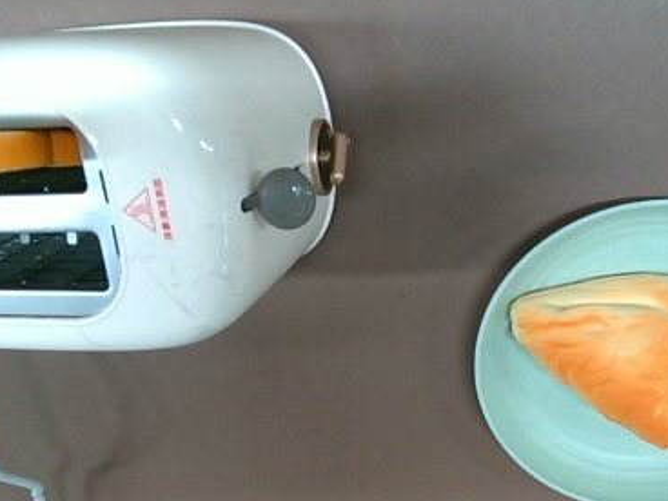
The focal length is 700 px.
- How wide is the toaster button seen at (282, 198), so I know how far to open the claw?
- 2.4 cm
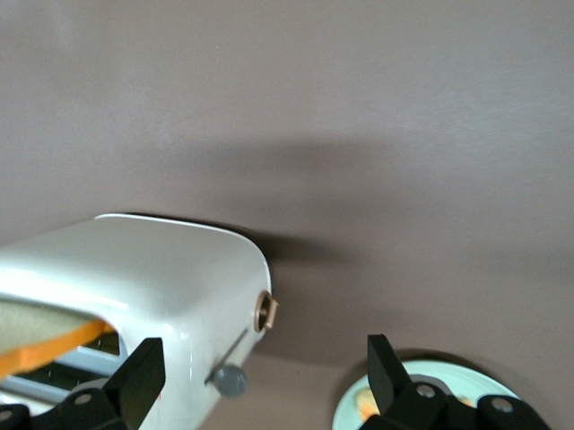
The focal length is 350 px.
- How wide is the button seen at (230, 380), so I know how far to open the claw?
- 2.3 cm
